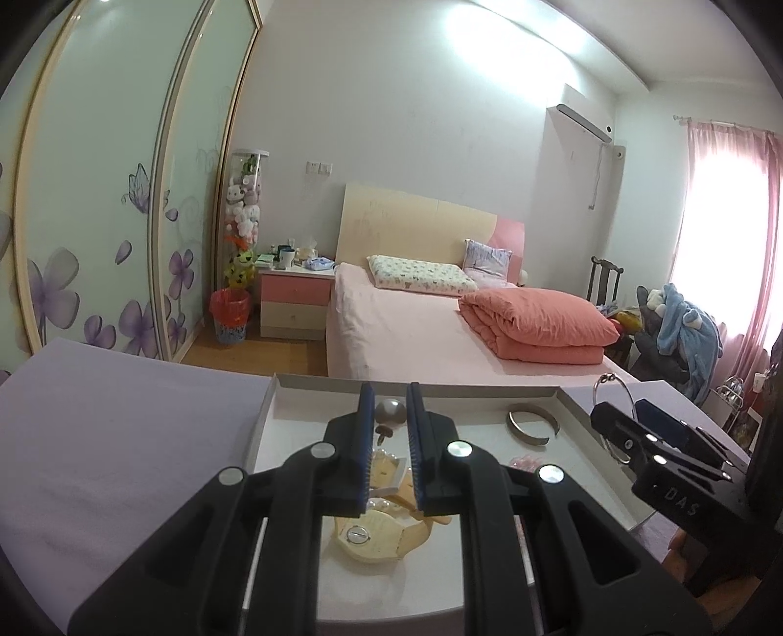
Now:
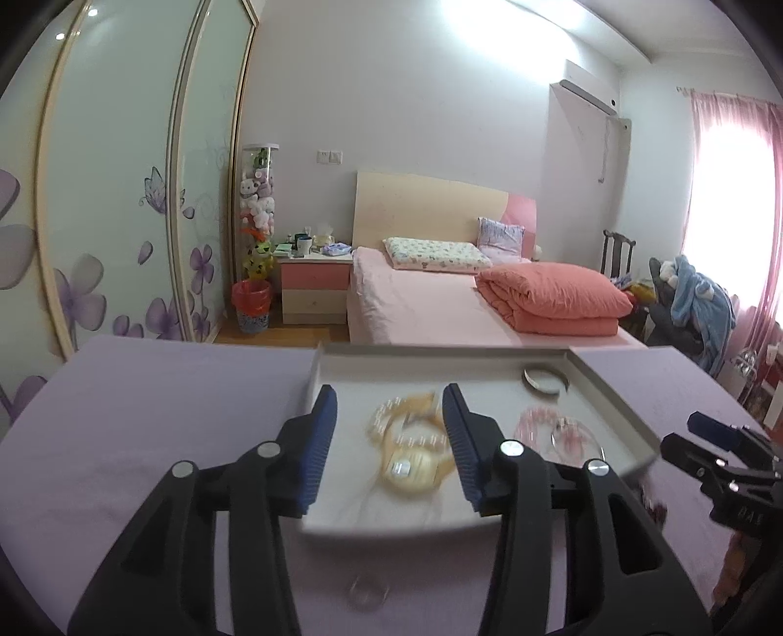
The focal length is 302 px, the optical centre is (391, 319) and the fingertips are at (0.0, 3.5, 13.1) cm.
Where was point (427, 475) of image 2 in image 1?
[389, 543]
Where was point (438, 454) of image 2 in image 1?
[402, 520]
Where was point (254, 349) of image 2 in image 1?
[213, 372]
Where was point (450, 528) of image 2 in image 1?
[415, 614]
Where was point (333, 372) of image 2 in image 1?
[289, 405]
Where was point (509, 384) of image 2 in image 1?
[493, 427]
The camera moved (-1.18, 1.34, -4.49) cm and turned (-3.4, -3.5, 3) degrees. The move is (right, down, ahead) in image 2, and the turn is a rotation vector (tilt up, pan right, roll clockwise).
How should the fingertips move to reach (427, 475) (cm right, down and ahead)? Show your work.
Match in image 1: (389, 543)
Lens distortion: too large to triangulate
Depth ≈ 20.1 cm
Right of the camera ≈ 2.7 cm
Down from the camera ≈ 11.6 cm
From the fingertips = (right, down, depth) - fingertips = (2.7, 11.6, 20.1) - (0.0, 3.5, 13.1) = (2.7, 8.1, 7.0) cm
Would the fingertips close on that exact spot? no
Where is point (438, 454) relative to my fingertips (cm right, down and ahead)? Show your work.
Match in image 1: (402, 520)
Lens distortion: too large to triangulate
Depth ≈ 22.7 cm
Right of the camera ≈ 3.8 cm
Down from the camera ≈ 11.1 cm
From the fingertips = (right, down, depth) - fingertips = (3.8, 11.1, 22.7) - (0.0, 3.5, 13.1) = (3.8, 7.6, 9.6) cm
Would the fingertips close on that exact spot? no
